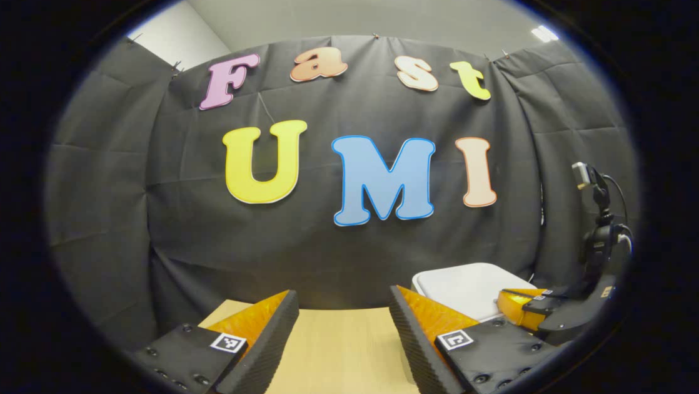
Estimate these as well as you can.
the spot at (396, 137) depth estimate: 70.7 cm
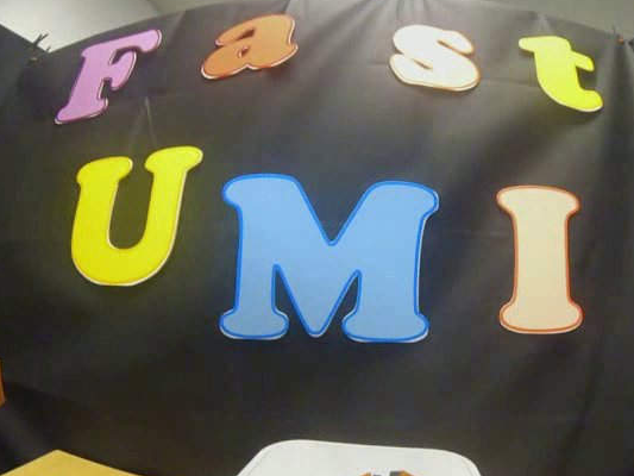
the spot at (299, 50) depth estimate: 70.6 cm
